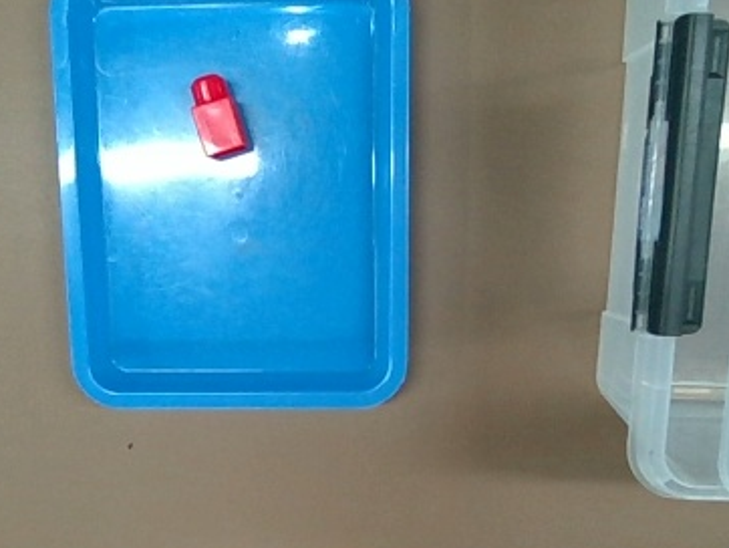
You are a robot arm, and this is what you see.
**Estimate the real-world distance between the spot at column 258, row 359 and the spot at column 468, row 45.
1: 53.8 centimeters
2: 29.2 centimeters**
2

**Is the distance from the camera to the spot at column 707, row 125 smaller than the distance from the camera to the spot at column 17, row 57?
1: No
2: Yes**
2

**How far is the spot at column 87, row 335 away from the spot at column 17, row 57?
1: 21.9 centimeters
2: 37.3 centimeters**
1

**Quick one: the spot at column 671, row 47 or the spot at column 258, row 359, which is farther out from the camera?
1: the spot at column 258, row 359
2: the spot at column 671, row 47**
1

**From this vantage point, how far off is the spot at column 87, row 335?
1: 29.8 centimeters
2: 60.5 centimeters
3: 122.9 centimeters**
2

